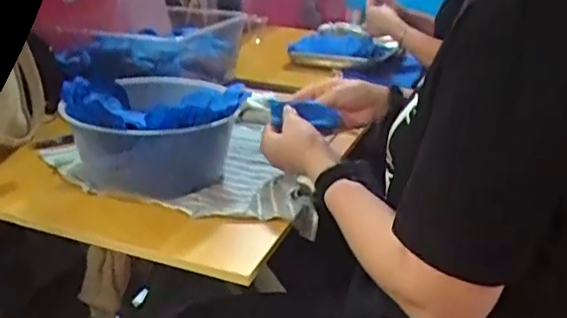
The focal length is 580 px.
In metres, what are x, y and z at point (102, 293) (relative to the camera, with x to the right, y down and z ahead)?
(-0.267, 0.198, 0.852)

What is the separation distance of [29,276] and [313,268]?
782 millimetres

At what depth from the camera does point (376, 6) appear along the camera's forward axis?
4.630 ft

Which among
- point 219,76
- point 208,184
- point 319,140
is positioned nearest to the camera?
point 319,140

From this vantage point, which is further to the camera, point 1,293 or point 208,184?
point 1,293

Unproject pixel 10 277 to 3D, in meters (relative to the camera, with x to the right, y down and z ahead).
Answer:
(-0.573, 0.249, 1.211)

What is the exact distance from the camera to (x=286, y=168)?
0.741 metres

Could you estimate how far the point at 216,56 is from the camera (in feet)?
4.123

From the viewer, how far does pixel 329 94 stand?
0.917m

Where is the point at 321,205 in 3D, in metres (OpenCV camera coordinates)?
(0.046, 0.057, 0.704)

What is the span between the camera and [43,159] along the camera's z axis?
2.723 ft

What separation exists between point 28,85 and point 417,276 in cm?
59.5

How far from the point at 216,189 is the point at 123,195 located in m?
0.117

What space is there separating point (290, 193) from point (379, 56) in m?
0.975

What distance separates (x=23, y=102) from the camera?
0.850 meters

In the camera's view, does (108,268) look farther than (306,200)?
Yes

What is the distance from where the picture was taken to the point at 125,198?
0.713 metres

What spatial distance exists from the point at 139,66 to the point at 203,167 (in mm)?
341

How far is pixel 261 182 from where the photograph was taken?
778 millimetres

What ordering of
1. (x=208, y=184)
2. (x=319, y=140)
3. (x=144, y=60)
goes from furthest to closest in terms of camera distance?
(x=144, y=60) → (x=208, y=184) → (x=319, y=140)

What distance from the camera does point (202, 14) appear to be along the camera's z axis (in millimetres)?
1527

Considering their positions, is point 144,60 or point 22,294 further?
point 22,294

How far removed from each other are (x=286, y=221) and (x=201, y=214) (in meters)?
0.102
